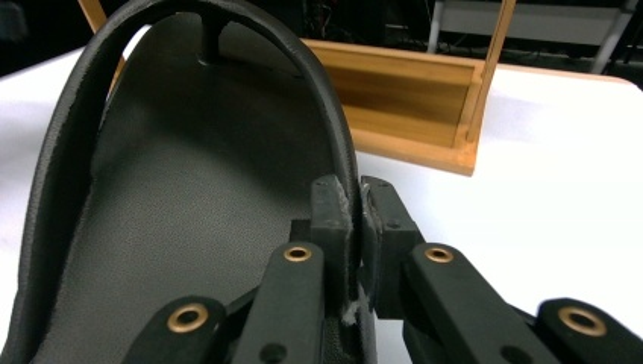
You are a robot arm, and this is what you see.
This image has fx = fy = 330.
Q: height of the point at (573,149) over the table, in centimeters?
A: Relative to the table, the height of the point at (573,149) is 0.0 cm.
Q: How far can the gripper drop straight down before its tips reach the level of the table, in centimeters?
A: The fingertips are 10.1 cm off the table.
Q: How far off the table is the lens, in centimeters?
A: The camera is 18.2 cm above the table.
